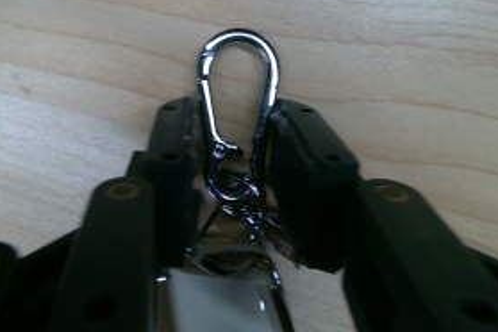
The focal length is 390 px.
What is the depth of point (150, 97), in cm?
10.7
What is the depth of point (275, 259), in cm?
10.3
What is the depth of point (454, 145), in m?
0.110
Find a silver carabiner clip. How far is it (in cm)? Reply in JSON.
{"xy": [234, 184], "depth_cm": 9.4}
